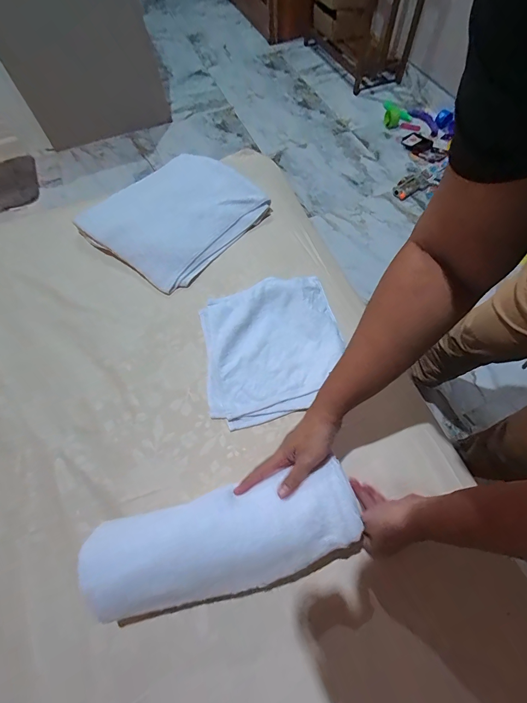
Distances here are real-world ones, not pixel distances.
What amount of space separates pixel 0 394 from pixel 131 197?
1.523 feet

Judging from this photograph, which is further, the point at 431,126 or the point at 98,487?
the point at 431,126

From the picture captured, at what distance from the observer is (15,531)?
1.514 feet

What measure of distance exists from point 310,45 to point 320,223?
4.631 ft

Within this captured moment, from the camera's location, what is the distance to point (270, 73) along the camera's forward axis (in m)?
1.85

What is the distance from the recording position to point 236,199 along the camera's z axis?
710 millimetres

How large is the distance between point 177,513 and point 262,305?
1.187 ft

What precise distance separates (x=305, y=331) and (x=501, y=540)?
381 millimetres

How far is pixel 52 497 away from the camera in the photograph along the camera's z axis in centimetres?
48.5

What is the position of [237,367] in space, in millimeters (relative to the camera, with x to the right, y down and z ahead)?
(-46, 28, 566)

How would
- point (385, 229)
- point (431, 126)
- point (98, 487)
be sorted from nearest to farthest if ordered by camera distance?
point (98, 487) → point (385, 229) → point (431, 126)

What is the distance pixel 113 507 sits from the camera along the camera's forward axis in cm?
48.3

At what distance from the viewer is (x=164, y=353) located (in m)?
0.59

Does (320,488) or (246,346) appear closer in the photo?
(320,488)

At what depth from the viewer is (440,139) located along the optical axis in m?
1.54

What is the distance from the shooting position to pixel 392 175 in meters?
1.47

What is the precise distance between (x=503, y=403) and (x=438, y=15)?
66.22 inches

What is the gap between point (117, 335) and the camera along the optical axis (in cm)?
60.9

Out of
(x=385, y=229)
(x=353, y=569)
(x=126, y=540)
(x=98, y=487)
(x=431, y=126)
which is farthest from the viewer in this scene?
(x=431, y=126)

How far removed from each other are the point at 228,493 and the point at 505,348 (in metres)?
0.58

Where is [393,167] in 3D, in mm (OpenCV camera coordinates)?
(601, -855, 1495)

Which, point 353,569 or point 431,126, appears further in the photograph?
point 431,126

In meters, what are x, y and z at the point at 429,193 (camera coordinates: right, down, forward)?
(0.715, -0.682, 1.390)
